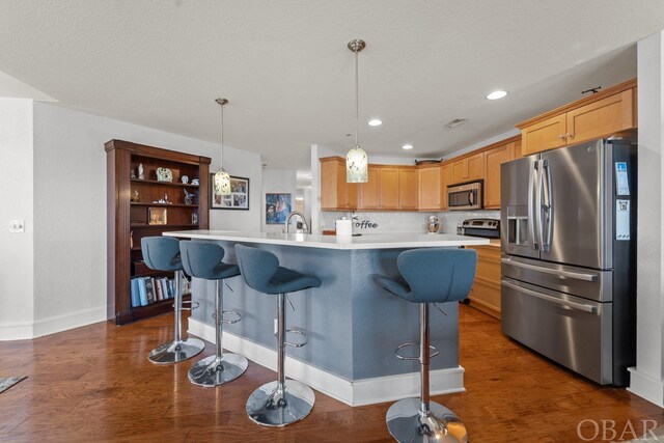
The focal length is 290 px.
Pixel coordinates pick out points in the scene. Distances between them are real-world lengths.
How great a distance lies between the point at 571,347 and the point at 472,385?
840 mm

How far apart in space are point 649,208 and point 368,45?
6.97 ft

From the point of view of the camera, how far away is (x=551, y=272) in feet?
7.58

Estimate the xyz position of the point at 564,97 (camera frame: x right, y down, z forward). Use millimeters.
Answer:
(2245, -1200, 2805)

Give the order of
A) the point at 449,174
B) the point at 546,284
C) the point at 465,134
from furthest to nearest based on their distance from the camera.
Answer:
the point at 449,174 → the point at 465,134 → the point at 546,284

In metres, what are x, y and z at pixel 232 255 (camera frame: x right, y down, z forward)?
(-0.93, 0.32, 2.73)

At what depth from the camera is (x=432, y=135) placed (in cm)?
402

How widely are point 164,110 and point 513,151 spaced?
405 centimetres

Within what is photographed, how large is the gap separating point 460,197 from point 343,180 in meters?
1.83

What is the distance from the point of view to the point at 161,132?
389cm

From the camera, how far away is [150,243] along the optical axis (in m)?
2.42

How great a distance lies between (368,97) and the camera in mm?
2760

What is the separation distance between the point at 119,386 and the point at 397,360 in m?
1.94

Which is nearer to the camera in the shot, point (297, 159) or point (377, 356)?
point (377, 356)

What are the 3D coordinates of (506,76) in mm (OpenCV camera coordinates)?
(1422, -1182, 2367)

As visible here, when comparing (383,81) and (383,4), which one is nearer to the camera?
(383,4)

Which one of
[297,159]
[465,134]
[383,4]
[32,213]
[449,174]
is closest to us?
[383,4]

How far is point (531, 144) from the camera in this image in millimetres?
2846

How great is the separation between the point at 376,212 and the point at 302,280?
375cm

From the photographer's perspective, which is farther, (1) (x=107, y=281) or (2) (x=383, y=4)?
(1) (x=107, y=281)

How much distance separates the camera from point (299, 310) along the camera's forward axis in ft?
7.06

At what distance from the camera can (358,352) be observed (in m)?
1.85

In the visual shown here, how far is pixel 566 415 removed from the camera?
1745mm
